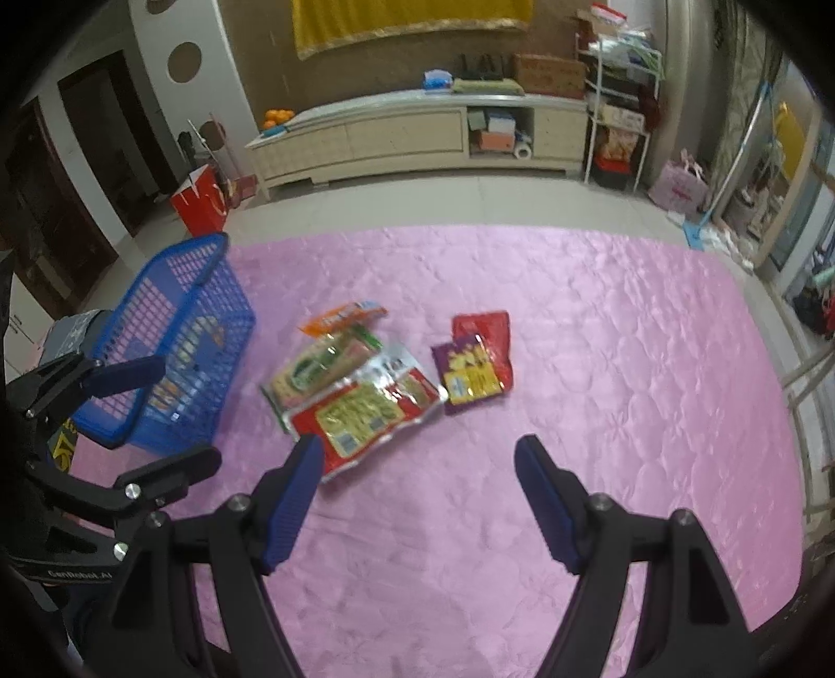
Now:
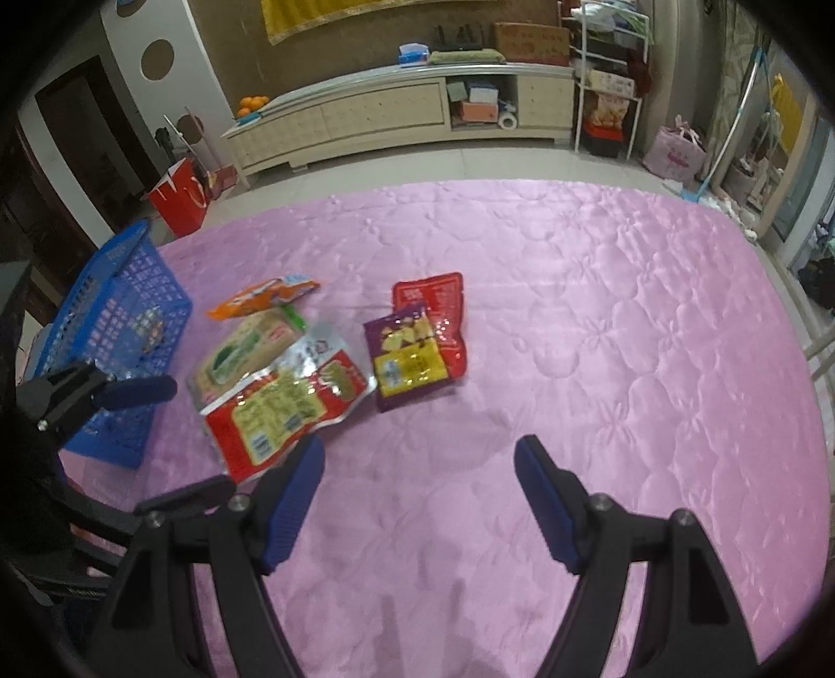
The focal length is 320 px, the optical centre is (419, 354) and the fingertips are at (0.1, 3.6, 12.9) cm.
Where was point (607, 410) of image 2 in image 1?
[612, 417]
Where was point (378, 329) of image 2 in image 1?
[444, 352]
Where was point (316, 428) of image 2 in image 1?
[398, 428]
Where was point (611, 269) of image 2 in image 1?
[618, 310]
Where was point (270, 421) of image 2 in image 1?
[354, 422]
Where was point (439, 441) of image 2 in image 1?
[494, 439]
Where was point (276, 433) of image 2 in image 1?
[360, 432]
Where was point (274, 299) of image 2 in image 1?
[353, 321]
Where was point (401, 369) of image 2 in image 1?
[465, 384]
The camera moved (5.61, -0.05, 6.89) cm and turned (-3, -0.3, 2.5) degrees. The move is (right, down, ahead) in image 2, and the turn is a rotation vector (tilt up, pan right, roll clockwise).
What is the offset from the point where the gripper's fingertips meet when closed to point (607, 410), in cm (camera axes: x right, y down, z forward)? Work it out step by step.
Match in image 1: (612, 417)
Lens distortion: too large to triangulate
Estimated depth ≈ 19.0 cm
Right of the camera ≈ 12.9 cm
Down from the camera ≈ 3.9 cm
Offset = (right, down, depth) − fingertips = (12.9, 3.9, 19.0) − (0.1, 3.6, 12.9) = (12.8, 0.3, 6.1) cm
If I closed now, would that point be between the fingertips? no
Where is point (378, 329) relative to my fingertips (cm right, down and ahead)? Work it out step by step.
Match in image 1: (444, 352)
Lens distortion: small
With the camera's turn undone = (444, 352) rotated by (3, 0.3, -2.5) degrees = (445, 334)
Disparity in x = 445 − 378 = 67 px
Pixels from centre = 445 − 419 = 26 px
Depth = (focal length × move right − pixels from centre × move ahead) / disparity = (320 × 5.61 − 26 × 6.89) / 67 = (1795.2 − 179.14) / 67 = 1616.06 / 67 = 24.1 cm
Right of the camera = (x − centre x) × depth / focal length = (378 − 419) × 24.1 / 320 = -3.1 cm
Down from the camera = (y − centre y) × depth / focal length = (329 − 354) × 24.1 / 320 = -1.9 cm
Offset = (right, down, depth) − fingertips = (-3.1, -1.9, 24.1) − (0.1, 3.6, 12.9) = (-3.2, -5.5, 11.2) cm
If I closed now, would that point be between the fingertips? no
